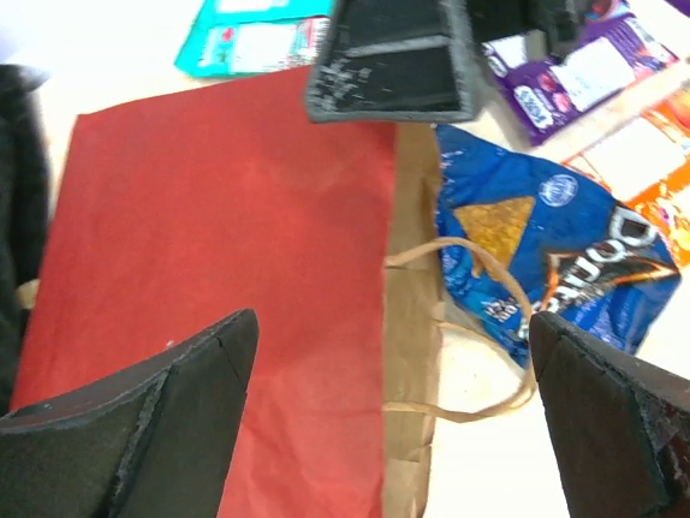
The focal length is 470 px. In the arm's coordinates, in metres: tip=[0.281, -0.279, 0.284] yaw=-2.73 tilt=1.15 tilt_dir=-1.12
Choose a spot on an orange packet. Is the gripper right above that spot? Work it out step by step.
Orange packet: at (688, 164)
Going straight down, the gripper lands at: (427, 369)
Error right in the picture ~ 0.226 m
Error up in the picture ~ 0.167 m
Picture right, in the arm's axes = (cos(yaw), sin(yaw)) = (cos(-2.73), sin(-2.73)) = (-0.916, -0.400)
Picture up, in the arm's axes = (-sin(yaw), cos(yaw)) = (0.400, -0.916)
Move = error right * picture right + error up * picture up = 0.226 * (-0.916, -0.400) + 0.167 * (0.400, -0.916) = (-0.140, -0.243) m
Target = tip + move = (0.281, -0.279) + (-0.140, -0.243) = (0.141, -0.522) m
Distance to move = sqrt((-0.140)**2 + (-0.243)**2) = 0.280 m
Lined up (within 0.02 m)? 0.280 >= 0.02, so no
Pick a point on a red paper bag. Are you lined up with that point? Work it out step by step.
Red paper bag: at (209, 203)
Going straight down, the gripper lands at: (427, 369)
Error right in the picture ~ -0.117 m
Error up in the picture ~ 0.086 m
Picture right, in the arm's axes = (cos(yaw), sin(yaw)) = (cos(-2.73), sin(-2.73)) = (-0.916, -0.400)
Picture up, in the arm's axes = (-sin(yaw), cos(yaw)) = (0.400, -0.916)
Move = error right * picture right + error up * picture up = -0.117 * (-0.916, -0.400) + 0.086 * (0.400, -0.916) = (0.142, -0.032) m
Target = tip + move = (0.281, -0.279) + (0.142, -0.032) = (0.423, -0.311) m
Distance to move = sqrt(0.142**2 + (-0.032)**2) = 0.146 m
Lined up (within 0.02 m)? 0.146 >= 0.02, so no
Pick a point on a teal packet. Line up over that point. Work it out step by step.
Teal packet: at (277, 31)
Going straight down, the gripper lands at: (427, 369)
Error right in the picture ~ -0.137 m
Error up in the picture ~ 0.321 m
Picture right, in the arm's axes = (cos(yaw), sin(yaw)) = (cos(-2.73), sin(-2.73)) = (-0.916, -0.400)
Picture up, in the arm's axes = (-sin(yaw), cos(yaw)) = (0.400, -0.916)
Move = error right * picture right + error up * picture up = -0.137 * (-0.916, -0.400) + 0.321 * (0.400, -0.916) = (0.254, -0.239) m
Target = tip + move = (0.281, -0.279) + (0.254, -0.239) = (0.535, -0.518) m
Distance to move = sqrt(0.254**2 + (-0.239)**2) = 0.349 m
Lined up to begin with (within 0.02 m)? 0.349 >= 0.02, so no
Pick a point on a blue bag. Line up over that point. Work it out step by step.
Blue bag: at (586, 257)
Going straight down, the gripper lands at: (427, 369)
Error right in the picture ~ 0.118 m
Error up in the picture ~ 0.074 m
Picture right, in the arm's axes = (cos(yaw), sin(yaw)) = (cos(-2.73), sin(-2.73)) = (-0.916, -0.400)
Picture up, in the arm's axes = (-sin(yaw), cos(yaw)) = (0.400, -0.916)
Move = error right * picture right + error up * picture up = 0.118 * (-0.916, -0.400) + 0.074 * (0.400, -0.916) = (-0.078, -0.115) m
Target = tip + move = (0.281, -0.279) + (-0.078, -0.115) = (0.203, -0.394) m
Distance to move = sqrt((-0.078)**2 + (-0.115)**2) = 0.139 m
Lined up to begin with (within 0.02 m)? 0.139 >= 0.02, so no
